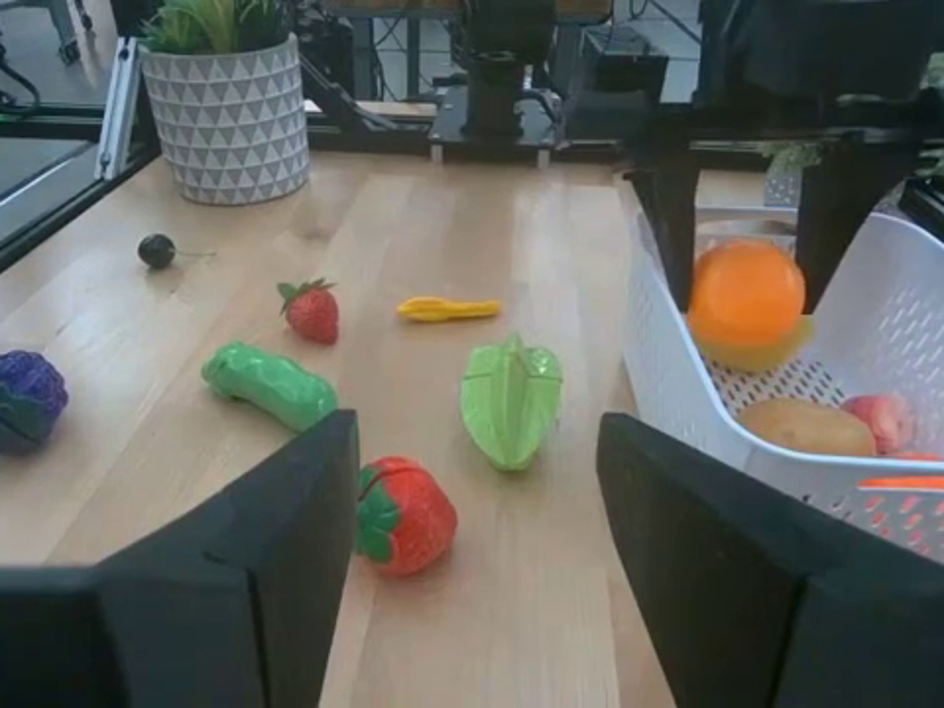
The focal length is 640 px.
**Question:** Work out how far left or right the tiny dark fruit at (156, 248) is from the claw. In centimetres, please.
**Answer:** 19.9 centimetres left

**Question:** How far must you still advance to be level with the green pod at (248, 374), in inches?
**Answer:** approx. 8.4 inches

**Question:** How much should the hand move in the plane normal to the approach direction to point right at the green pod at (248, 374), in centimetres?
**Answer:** 9.7 centimetres left and 7.3 centimetres down

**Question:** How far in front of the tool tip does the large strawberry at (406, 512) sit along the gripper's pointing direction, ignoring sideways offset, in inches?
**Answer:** approx. 4.4 inches

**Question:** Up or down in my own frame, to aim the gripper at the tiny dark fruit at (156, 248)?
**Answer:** down

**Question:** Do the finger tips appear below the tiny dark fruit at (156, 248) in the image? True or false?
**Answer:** true

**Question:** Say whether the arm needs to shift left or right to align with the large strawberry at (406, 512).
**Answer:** left

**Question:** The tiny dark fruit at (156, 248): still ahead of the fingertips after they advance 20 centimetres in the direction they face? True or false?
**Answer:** true

